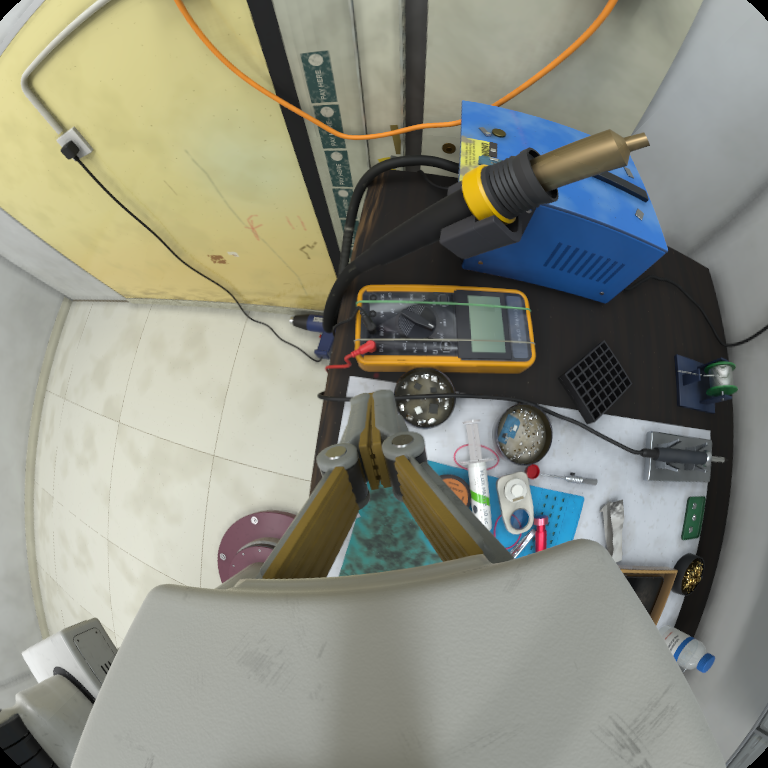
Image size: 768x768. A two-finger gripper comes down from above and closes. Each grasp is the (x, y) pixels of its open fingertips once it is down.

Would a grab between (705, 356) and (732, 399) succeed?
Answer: Yes

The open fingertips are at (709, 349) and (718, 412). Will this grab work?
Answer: Yes

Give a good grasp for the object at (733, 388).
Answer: [[711, 353], [716, 406]]

